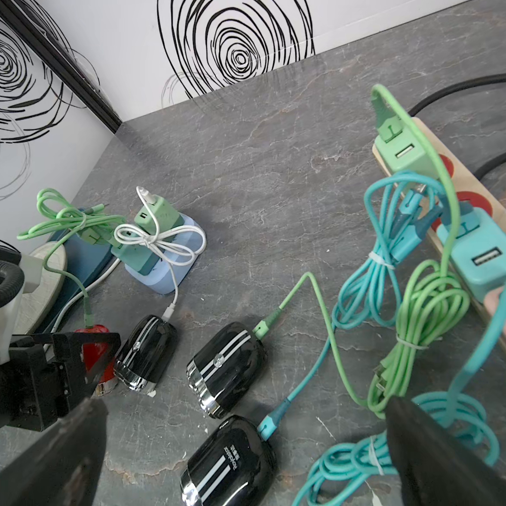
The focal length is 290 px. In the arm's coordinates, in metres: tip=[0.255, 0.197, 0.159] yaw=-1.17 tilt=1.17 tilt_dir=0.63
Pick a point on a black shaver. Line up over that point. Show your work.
Black shaver: pixel (225, 368)
Going straight down, the gripper lands at: (343, 450)
Gap right in the image ≈ -0.083 m
Gap up in the image ≈ 0.055 m
Image right, in the arm's axes = (cos(yaw), sin(yaw)) = (cos(-1.17), sin(-1.17)) = (0.390, -0.921)
Image up, in the arm's axes = (-sin(yaw), cos(yaw)) = (0.921, 0.390)
Move = gap right * image right + gap up * image up = -0.083 * (0.390, -0.921) + 0.055 * (0.921, 0.390) = (0.018, 0.098) m
Target = tip + move = (0.255, 0.197) + (0.018, 0.098) = (0.273, 0.295) m
Length of the move = sqrt(0.018^2 + 0.098^2) = 0.100 m
Lined up already (within 0.02 m)? 0.100 >= 0.02, so no
